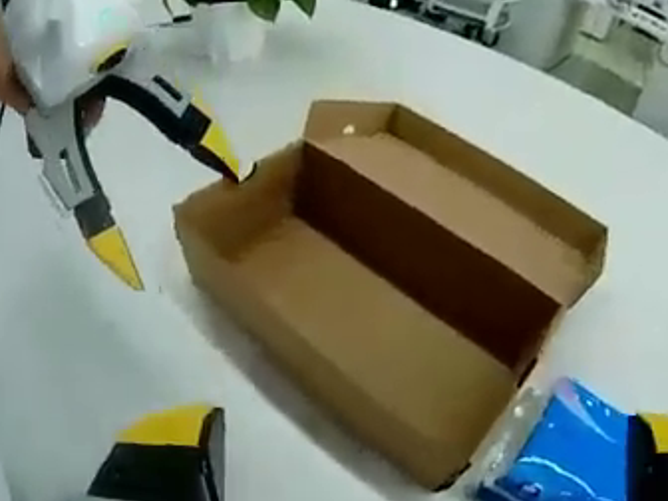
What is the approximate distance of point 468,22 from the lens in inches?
94.93

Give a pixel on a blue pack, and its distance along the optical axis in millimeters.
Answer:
[571, 472], 220 millimeters

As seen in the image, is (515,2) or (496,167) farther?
(515,2)

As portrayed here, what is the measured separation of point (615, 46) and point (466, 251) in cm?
442.8

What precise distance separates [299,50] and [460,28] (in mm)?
2362

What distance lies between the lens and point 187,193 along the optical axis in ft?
1.569

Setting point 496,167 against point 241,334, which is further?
point 496,167

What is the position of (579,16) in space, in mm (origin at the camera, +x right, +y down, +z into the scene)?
(1922, -1919, 2590)

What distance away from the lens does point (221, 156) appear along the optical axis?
290 mm

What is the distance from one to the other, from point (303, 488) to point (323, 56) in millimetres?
744

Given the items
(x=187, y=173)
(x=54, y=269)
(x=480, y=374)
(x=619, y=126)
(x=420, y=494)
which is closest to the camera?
(x=420, y=494)

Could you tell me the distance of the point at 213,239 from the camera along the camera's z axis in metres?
0.381

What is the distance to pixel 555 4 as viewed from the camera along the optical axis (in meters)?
2.266

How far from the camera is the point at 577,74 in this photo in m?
2.838

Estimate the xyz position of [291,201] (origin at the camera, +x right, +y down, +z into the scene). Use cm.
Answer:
(-4.6, -5.1, 44.1)

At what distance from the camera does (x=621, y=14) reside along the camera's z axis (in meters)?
2.039

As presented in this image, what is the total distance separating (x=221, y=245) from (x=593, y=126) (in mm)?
714

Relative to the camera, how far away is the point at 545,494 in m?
0.217
